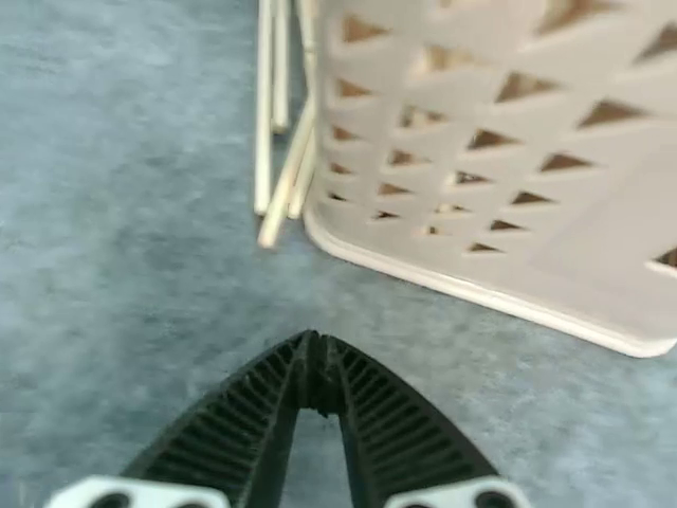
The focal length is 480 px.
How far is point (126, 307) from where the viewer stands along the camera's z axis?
0.524 feet

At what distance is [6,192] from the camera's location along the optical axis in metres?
0.17

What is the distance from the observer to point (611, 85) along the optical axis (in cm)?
8.0

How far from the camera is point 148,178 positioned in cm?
18.3

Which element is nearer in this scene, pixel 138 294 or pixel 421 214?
pixel 421 214

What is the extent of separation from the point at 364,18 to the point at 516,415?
129 mm

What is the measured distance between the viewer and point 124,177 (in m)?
0.18

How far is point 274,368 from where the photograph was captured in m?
0.11

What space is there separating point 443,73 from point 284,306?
3.94 inches

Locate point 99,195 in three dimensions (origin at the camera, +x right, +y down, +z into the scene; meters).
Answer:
(-0.093, -0.022, 0.178)

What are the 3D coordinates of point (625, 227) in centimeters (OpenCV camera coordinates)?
(6.4, -0.6, 11.2)

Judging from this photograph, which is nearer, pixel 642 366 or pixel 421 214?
pixel 421 214

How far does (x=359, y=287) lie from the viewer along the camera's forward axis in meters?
0.17

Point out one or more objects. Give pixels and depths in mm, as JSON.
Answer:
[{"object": "loose chopsticks", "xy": [280, 104], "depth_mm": 199}, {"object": "basket", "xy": [508, 159], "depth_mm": 104}]

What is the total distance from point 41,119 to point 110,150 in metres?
0.03

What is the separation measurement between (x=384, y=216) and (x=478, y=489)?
8.9 centimetres

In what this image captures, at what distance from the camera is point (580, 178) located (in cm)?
10.2

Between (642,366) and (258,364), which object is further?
(642,366)
